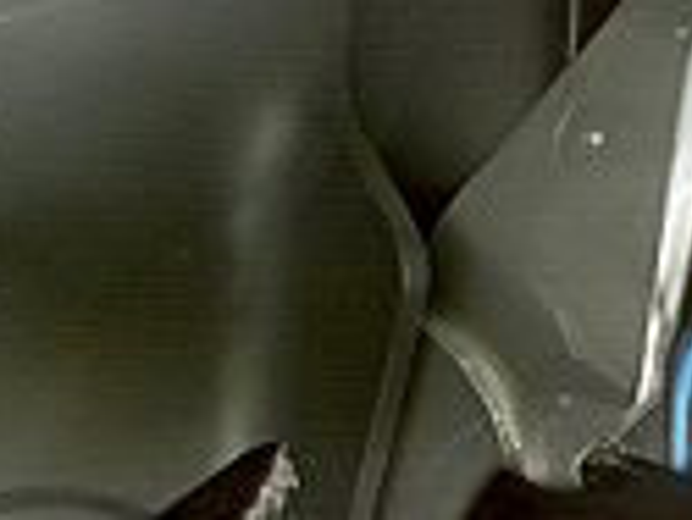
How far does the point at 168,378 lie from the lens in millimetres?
153

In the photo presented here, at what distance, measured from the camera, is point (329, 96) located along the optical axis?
16.1cm

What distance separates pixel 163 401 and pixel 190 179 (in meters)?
0.07

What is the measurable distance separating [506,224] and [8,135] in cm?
12.9

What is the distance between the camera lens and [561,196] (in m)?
0.13

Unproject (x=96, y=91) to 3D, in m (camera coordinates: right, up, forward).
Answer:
(-0.062, 0.042, 0.124)

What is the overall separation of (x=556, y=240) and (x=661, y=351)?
1.41 inches

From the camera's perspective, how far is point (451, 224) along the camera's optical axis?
0.504ft

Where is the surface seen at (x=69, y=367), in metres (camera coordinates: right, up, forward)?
(-0.076, -0.030, 0.135)

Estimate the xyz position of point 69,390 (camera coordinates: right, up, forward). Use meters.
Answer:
(-0.077, -0.036, 0.136)

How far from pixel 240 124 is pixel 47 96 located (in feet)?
0.17

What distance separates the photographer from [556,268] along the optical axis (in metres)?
0.13

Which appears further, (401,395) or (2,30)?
(401,395)

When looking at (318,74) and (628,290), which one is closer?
(628,290)

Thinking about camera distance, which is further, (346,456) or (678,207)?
(346,456)

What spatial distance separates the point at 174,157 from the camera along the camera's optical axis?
14.0 centimetres

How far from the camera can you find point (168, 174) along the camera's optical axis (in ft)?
0.46

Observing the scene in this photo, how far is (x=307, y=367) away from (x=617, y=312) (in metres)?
0.09

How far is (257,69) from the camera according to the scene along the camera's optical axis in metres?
0.15

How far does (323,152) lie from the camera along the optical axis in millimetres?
156
